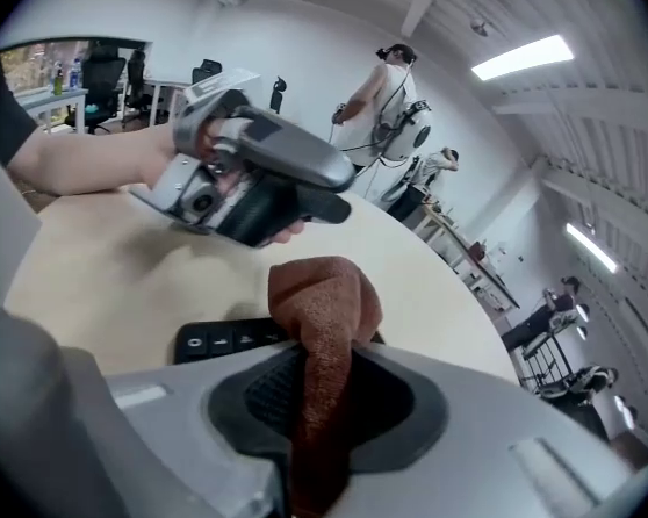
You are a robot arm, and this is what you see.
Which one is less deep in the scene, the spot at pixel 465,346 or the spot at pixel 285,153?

the spot at pixel 285,153

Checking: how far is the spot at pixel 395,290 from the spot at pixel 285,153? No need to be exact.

around 12 inches

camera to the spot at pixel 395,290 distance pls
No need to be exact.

around 12 inches

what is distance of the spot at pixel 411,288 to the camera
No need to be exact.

around 14 inches

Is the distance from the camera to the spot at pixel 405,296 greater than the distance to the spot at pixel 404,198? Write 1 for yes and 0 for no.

0

